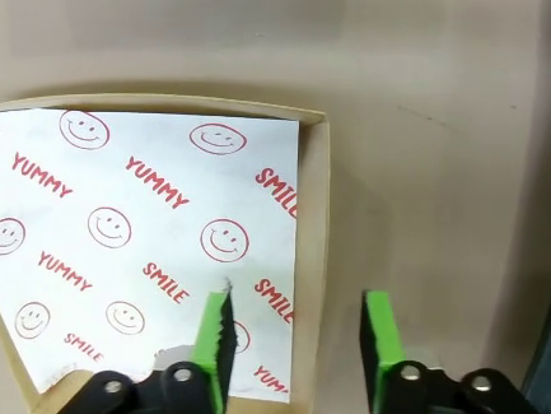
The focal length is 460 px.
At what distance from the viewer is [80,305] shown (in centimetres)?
18.3

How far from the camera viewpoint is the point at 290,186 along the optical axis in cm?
15.3

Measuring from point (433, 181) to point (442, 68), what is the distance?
38 mm

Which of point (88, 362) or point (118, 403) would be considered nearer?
point (118, 403)

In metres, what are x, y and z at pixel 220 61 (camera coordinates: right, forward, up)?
(-0.018, 0.144, 0.047)

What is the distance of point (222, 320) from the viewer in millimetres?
127

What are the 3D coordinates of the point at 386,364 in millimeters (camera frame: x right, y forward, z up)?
(26, 104, -38)

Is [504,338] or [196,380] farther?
[504,338]

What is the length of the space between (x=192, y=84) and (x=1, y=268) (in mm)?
103

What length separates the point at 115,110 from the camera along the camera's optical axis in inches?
5.58

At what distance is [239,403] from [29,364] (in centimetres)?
9.6

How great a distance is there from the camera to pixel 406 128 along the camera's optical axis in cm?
14.3

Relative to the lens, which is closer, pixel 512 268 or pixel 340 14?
pixel 340 14

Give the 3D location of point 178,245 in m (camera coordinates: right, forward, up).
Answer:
(-0.036, 0.168, -0.014)

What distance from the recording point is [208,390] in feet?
0.315

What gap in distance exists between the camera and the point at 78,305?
7.22 inches

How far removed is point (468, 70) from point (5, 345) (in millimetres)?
209

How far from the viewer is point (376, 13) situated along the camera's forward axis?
0.435 feet

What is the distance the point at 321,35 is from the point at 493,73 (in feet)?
0.187

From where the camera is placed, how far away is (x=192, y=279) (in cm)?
17.3

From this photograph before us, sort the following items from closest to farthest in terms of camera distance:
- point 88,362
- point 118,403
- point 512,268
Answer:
point 118,403 < point 512,268 < point 88,362

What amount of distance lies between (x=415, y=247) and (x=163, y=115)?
0.096m

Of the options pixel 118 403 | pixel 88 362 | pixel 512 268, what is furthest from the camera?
pixel 88 362
